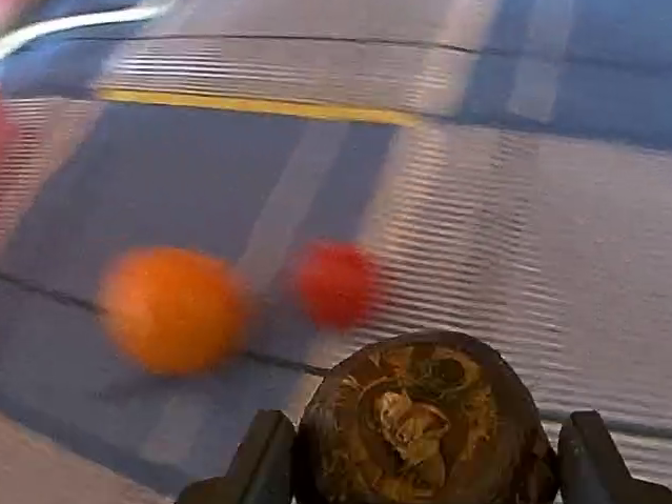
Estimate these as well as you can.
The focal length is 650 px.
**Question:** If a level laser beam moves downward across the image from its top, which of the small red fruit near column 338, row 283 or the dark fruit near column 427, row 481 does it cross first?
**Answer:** the small red fruit

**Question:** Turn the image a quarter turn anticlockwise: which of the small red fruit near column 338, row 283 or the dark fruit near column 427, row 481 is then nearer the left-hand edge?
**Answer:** the small red fruit

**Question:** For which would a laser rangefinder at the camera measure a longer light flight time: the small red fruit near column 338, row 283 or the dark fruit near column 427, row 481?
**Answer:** the small red fruit

